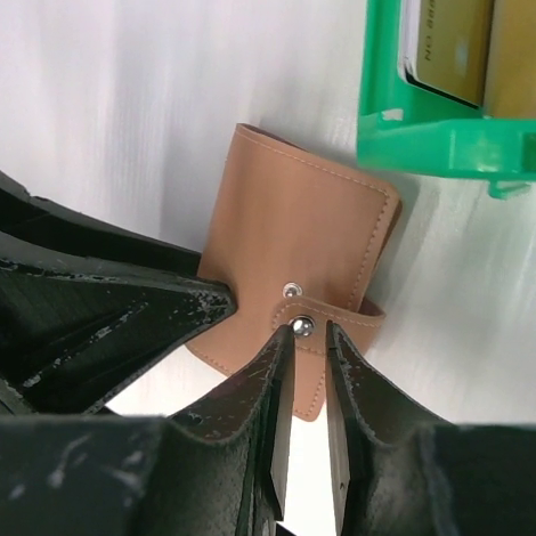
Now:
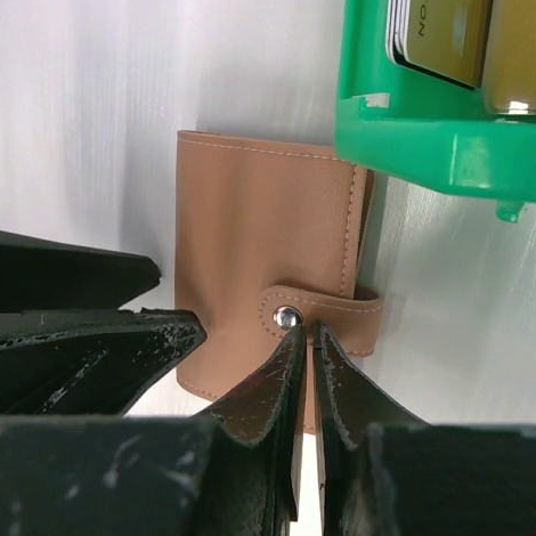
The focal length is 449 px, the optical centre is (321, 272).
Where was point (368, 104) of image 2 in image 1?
[385, 117]
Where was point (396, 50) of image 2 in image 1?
[407, 72]
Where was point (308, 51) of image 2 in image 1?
[331, 80]
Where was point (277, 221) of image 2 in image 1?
[304, 228]
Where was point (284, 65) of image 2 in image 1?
[310, 93]
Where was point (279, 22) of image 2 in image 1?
[307, 56]
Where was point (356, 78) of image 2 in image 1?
[374, 97]
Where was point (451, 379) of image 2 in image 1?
[464, 372]
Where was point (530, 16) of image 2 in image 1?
[522, 44]
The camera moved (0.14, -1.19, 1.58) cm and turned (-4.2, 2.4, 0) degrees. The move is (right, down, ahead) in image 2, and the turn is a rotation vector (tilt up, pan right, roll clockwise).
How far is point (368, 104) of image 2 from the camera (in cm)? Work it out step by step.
In image 1: (385, 117)
Lens distortion: small
Corrected for the turn = (385, 117) rotated by (4.2, -2.4, 0) degrees = (367, 80)
Shift in y = 80 - 104 = -24 px
Pixels from centre = 80 - 272 = -192 px
Depth = (focal length · move down - pixels from centre · move ahead) / shift = (449 · (-1.19) - (-192) · 1.58) / (-24) = (-534.31 - (-303.36)) / (-24) = -230.95 / (-24) = 9.6 cm
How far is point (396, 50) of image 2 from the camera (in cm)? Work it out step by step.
In image 1: (407, 72)
Lens distortion: small
Corrected for the turn = (407, 72) rotated by (4.2, -2.4, 0) degrees = (390, 33)
Shift in y = 33 - 50 = -17 px
Pixels from centre = 33 - 272 = -239 px
Depth = (focal length · move down - pixels from centre · move ahead) / shift = (449 · (-1.19) - (-239) · 1.58) / (-17) = (-534.31 - (-377.62)) / (-17) = -156.69 / (-17) = 9.2 cm
